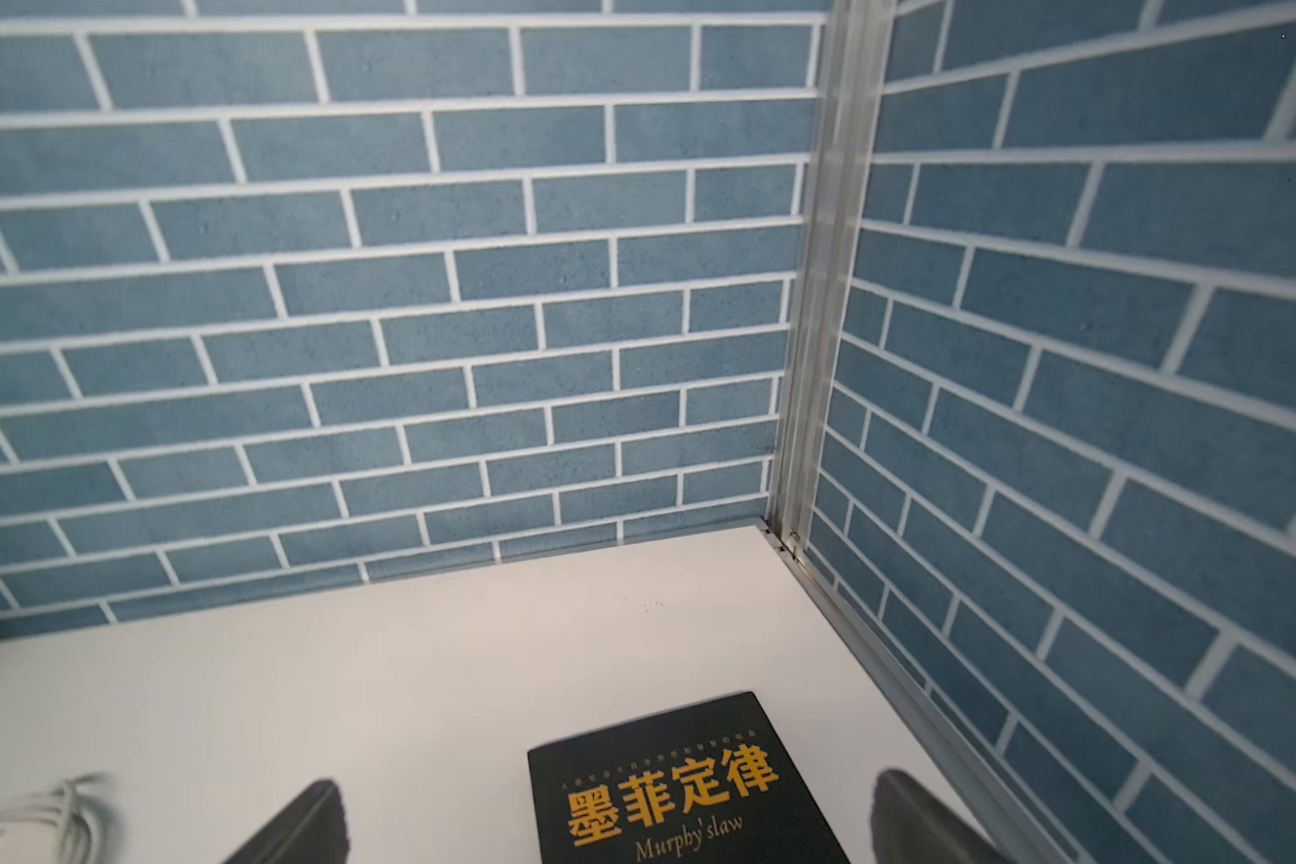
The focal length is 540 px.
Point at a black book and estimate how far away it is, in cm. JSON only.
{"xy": [691, 852], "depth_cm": 27.6}
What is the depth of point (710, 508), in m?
0.556
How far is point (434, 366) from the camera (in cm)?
43.4
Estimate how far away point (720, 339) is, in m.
0.476
